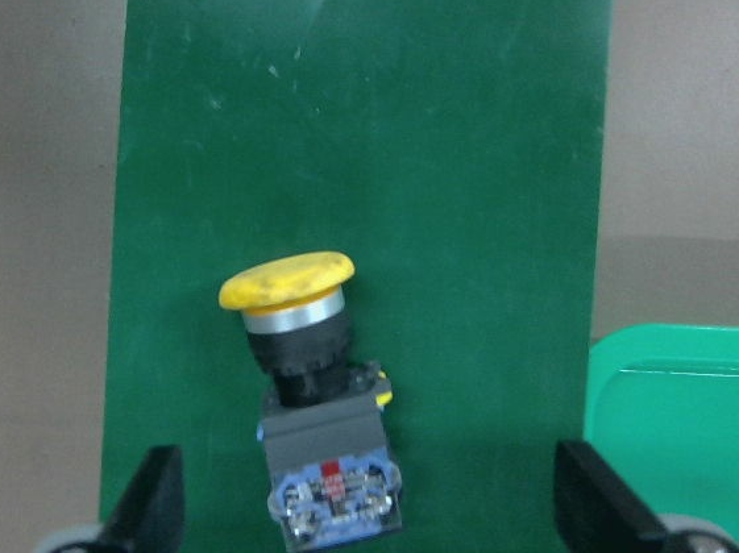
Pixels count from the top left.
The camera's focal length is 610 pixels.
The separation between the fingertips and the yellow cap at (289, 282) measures 5cm.
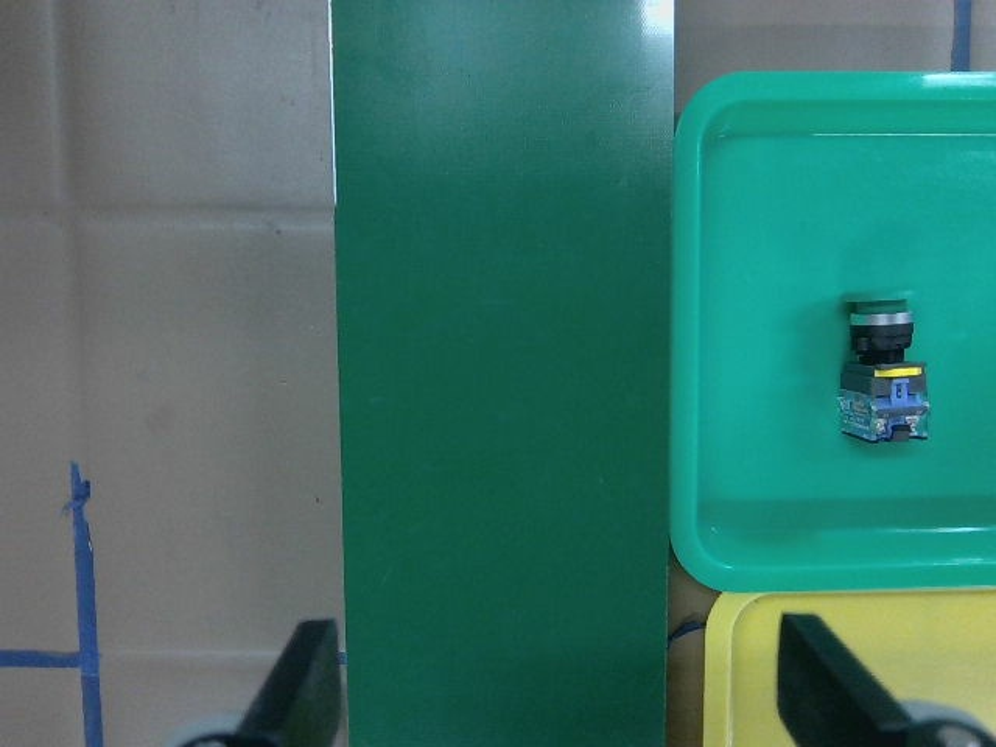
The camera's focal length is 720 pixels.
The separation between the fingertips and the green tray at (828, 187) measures 32cm.
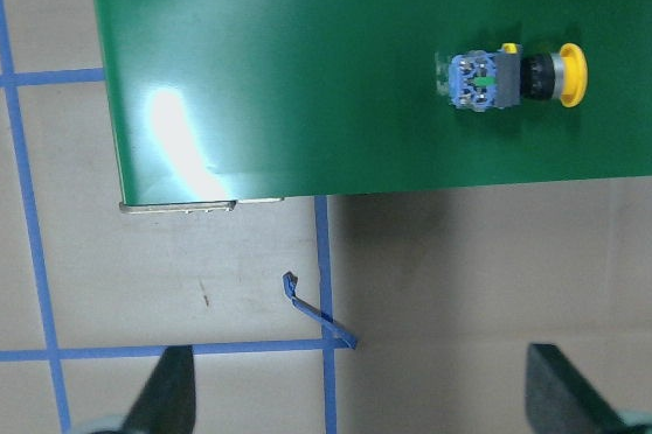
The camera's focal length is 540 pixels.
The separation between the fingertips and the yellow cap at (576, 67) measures 24cm.
